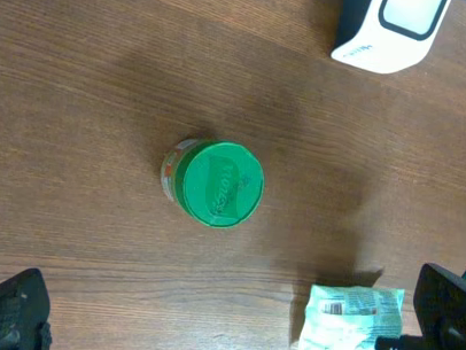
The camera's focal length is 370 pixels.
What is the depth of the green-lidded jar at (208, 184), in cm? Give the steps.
Real size: about 6.2 cm
Opposite edges: (190, 213), (236, 144)
Size in pixels = sqrt((236 - 190)^2 + (213 - 144)^2) = 83 px
Distance = focal length * real size / size in pixels = 370 * 6.2 / 83 = 27.6 cm
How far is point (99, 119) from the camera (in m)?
0.32
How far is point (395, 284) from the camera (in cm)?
46.9
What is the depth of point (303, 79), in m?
0.40
